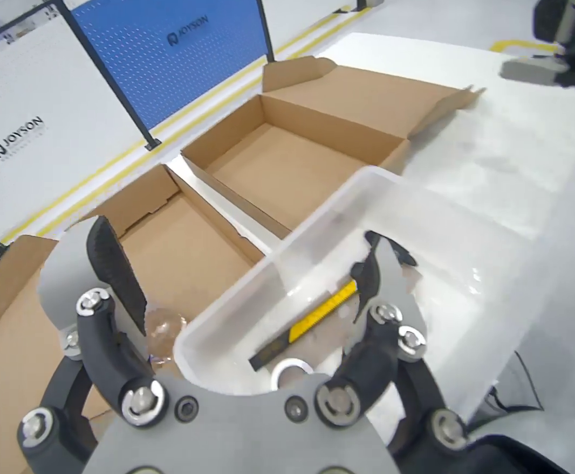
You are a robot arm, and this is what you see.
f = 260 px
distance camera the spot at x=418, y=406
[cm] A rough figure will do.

around 8 cm

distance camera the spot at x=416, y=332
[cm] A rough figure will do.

around 9 cm

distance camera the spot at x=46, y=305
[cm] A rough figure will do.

around 8 cm

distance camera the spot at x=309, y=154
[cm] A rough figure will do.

around 49 cm

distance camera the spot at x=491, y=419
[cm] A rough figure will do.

around 64 cm

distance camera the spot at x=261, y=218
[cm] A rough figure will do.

around 38 cm

